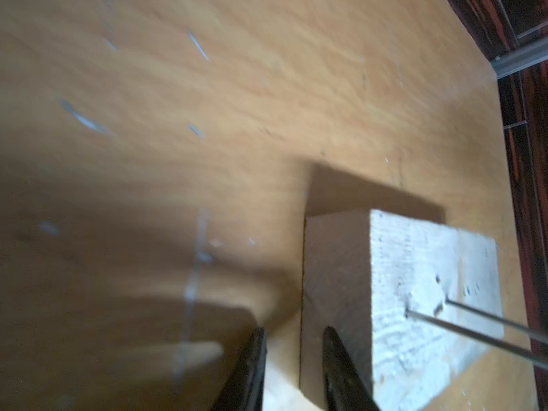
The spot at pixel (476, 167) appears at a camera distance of 32 centimetres.
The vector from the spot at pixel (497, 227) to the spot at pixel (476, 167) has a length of 13 centimetres.
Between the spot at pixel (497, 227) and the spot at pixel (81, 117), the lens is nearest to the spot at pixel (81, 117).
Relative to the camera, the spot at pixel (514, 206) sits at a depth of 49 centimetres.
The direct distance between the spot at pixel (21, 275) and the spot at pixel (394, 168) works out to 20 centimetres.
